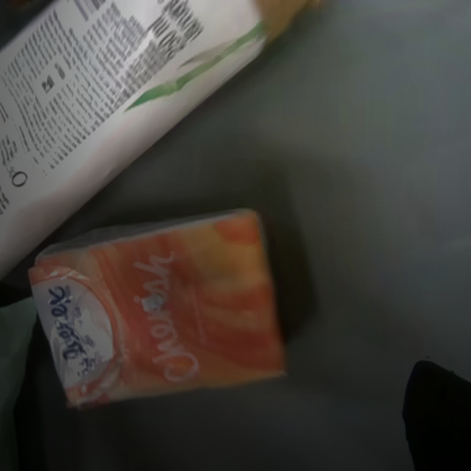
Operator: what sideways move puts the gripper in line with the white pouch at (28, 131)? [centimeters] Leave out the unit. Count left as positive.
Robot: 4.5
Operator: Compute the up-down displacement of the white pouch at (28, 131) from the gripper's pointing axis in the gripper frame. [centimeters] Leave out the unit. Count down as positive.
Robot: -4.3
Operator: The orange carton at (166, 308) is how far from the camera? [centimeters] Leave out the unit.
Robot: 13.3
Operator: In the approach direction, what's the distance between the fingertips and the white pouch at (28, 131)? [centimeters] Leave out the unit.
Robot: 6.3
